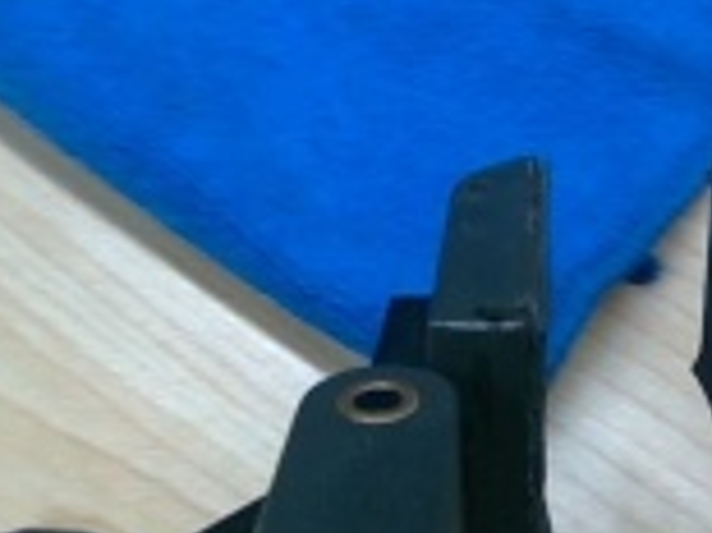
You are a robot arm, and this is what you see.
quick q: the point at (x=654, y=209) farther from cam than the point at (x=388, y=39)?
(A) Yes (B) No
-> B
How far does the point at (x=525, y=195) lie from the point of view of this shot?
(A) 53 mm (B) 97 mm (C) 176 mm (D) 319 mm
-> B
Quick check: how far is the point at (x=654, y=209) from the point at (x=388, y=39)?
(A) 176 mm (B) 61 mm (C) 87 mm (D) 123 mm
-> B
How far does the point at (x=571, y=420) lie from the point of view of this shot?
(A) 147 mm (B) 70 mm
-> A
